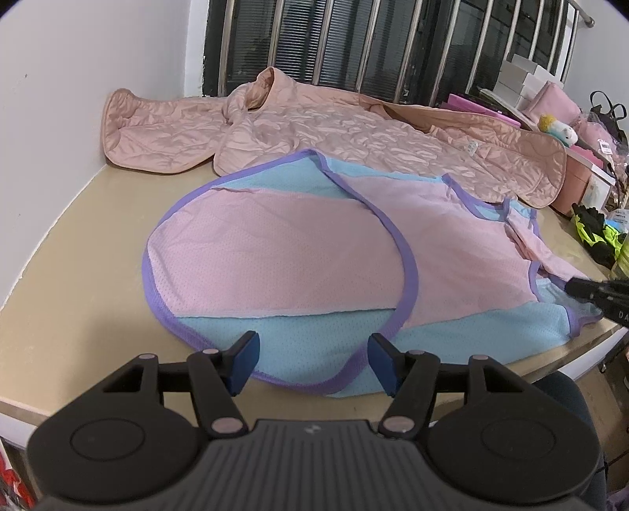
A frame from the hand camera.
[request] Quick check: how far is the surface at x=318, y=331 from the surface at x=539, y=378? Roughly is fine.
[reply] 198 mm.
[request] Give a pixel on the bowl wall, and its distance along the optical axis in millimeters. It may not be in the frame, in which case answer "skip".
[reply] skip
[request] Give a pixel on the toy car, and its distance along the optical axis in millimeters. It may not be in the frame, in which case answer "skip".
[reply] skip
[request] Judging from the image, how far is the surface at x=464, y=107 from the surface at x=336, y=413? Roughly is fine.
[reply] 930 mm.
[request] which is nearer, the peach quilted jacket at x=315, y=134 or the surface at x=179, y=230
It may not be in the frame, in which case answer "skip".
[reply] The surface at x=179, y=230.
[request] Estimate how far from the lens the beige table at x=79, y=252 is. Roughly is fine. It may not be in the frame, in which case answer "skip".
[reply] 203 mm.
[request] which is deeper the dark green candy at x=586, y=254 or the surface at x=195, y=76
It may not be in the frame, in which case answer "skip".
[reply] skip
